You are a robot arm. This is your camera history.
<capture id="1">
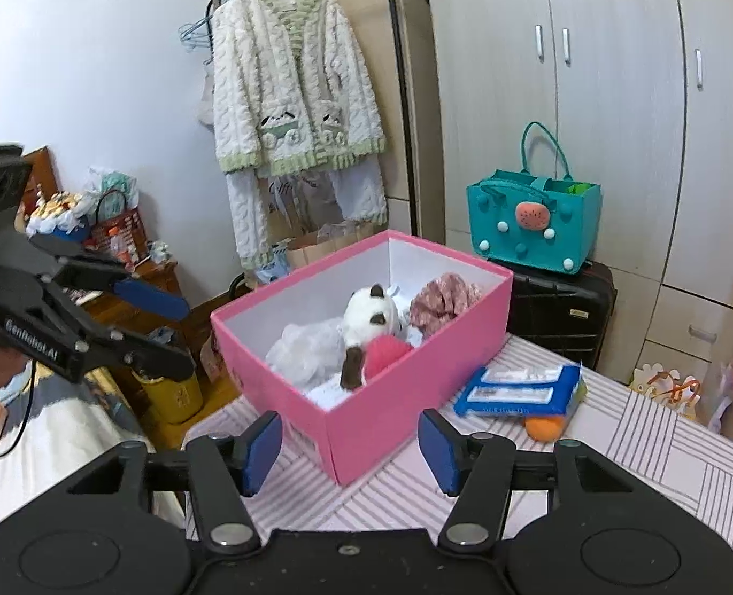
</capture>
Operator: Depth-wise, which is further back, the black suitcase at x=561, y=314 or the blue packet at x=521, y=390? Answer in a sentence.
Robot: Out of the black suitcase at x=561, y=314 and the blue packet at x=521, y=390, the one further from the camera is the black suitcase.
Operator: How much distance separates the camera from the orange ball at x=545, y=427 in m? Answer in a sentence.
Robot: The z-distance from the camera to the orange ball at x=545, y=427 is 0.350 meters.
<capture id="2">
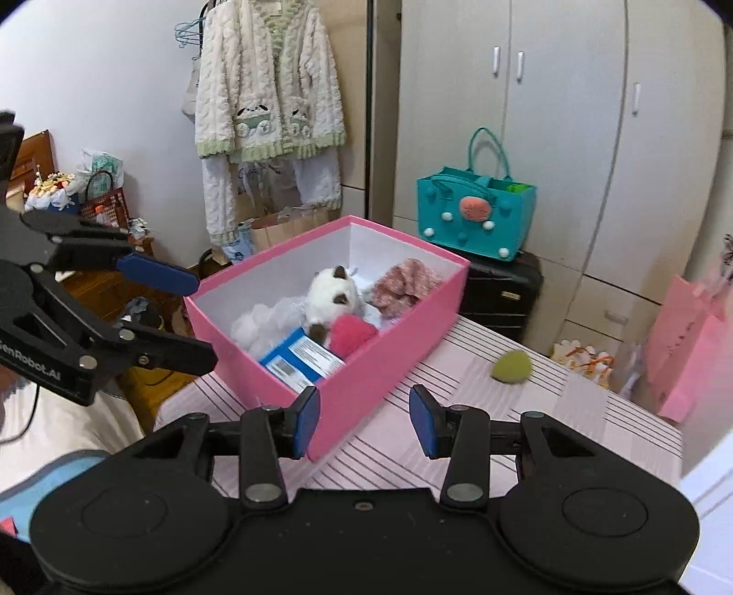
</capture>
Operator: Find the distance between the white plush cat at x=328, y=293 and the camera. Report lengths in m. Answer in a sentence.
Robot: From the viewpoint of this photo, the white plush cat at x=328, y=293 is 0.438 meters away.
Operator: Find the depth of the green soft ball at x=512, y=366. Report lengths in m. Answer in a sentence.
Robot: From the look of it, the green soft ball at x=512, y=366 is 0.395 meters from the camera.
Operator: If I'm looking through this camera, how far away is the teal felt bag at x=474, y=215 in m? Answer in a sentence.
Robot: From the viewpoint of this photo, the teal felt bag at x=474, y=215 is 0.845 meters away.
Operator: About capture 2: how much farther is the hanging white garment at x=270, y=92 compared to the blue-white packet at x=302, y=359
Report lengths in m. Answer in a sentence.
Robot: The depth gap between the blue-white packet at x=302, y=359 and the farther hanging white garment at x=270, y=92 is 0.528 meters.
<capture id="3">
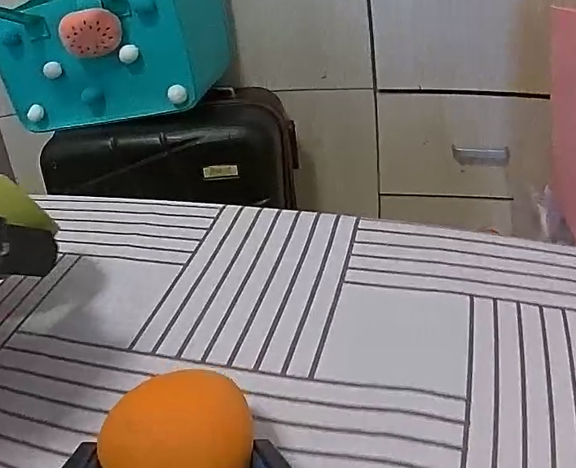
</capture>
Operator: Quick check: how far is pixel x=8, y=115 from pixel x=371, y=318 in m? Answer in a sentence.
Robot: The vector from pixel x=8, y=115 to pixel x=371, y=318 has a length of 1.046 meters.
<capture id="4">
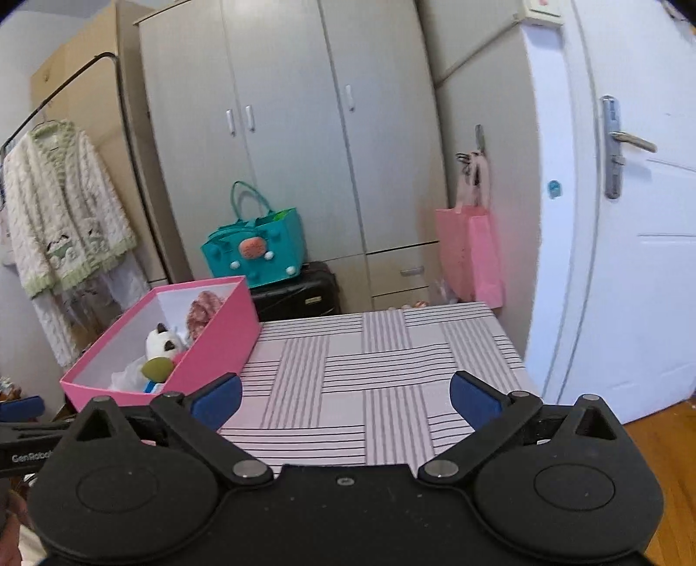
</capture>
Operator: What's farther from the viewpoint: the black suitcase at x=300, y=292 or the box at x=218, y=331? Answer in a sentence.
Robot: In this photo, of the black suitcase at x=300, y=292 and the box at x=218, y=331, the more distant one is the black suitcase.
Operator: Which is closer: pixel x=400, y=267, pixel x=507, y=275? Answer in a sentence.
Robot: When pixel x=400, y=267 and pixel x=507, y=275 are compared by distance to the camera, the closer is pixel x=507, y=275.
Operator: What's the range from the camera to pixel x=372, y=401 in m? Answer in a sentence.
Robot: The depth at pixel x=372, y=401 is 0.387 meters.
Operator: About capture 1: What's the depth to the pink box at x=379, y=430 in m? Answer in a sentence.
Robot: Measured from the camera, the pink box at x=379, y=430 is 0.347 meters away.
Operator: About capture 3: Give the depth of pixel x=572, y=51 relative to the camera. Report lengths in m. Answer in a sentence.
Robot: The depth at pixel x=572, y=51 is 0.676 meters.
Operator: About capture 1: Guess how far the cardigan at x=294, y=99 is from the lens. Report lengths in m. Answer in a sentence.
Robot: From the lens, the cardigan at x=294, y=99 is about 1.094 meters away.
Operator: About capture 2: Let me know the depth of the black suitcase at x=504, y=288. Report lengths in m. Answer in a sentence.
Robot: Looking through the camera, the black suitcase at x=504, y=288 is about 0.904 meters away.
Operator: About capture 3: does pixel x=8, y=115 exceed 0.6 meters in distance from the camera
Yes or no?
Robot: yes
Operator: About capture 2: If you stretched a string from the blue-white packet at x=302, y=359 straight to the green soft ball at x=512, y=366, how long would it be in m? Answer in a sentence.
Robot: The distance separating the blue-white packet at x=302, y=359 and the green soft ball at x=512, y=366 is roughly 0.257 meters.
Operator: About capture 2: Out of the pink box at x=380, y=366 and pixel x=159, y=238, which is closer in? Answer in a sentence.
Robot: Measured from the camera, the closer of the pink box at x=380, y=366 and pixel x=159, y=238 is the pink box at x=380, y=366.
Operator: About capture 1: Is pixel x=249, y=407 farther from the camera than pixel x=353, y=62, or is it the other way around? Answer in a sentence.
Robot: Of pixel x=249, y=407 and pixel x=353, y=62, the one farther from the camera is pixel x=353, y=62.
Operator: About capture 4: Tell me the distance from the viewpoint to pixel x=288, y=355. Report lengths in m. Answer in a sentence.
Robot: The depth at pixel x=288, y=355 is 0.499 meters.
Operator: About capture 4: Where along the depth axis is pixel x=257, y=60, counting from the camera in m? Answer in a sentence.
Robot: The depth at pixel x=257, y=60 is 0.882 meters.
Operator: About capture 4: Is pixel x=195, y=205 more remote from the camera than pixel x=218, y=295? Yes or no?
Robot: yes
